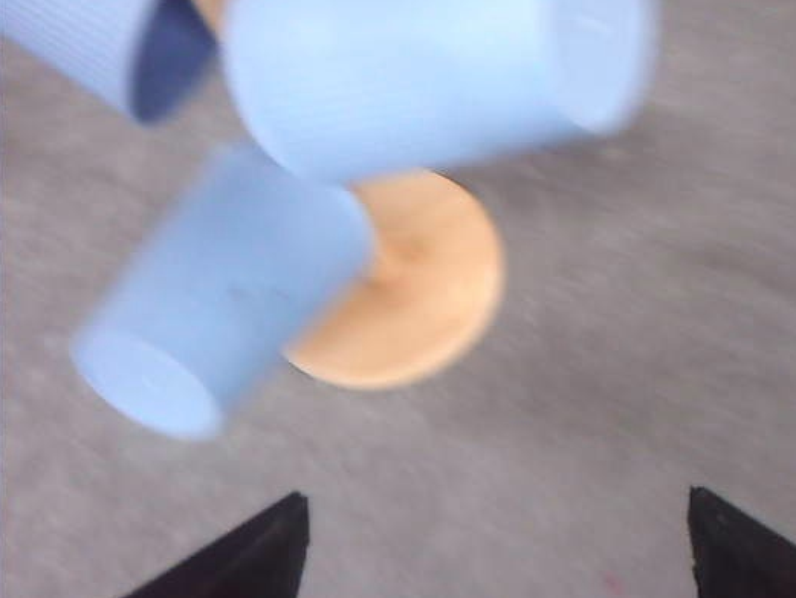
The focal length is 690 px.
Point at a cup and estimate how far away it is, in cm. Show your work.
Position in the image: (262, 247)
Endpoints: (153, 237), (288, 344)
Size in pixels = √((288 − 153)² + (344 − 237)²) = 172 px
True size ≈ 6.3 cm
Distance = focal length × true size / size in pixels = 690 × 6.3 / 172 = 25.3 cm
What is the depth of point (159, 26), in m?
0.266
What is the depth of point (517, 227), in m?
0.436
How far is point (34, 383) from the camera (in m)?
0.426
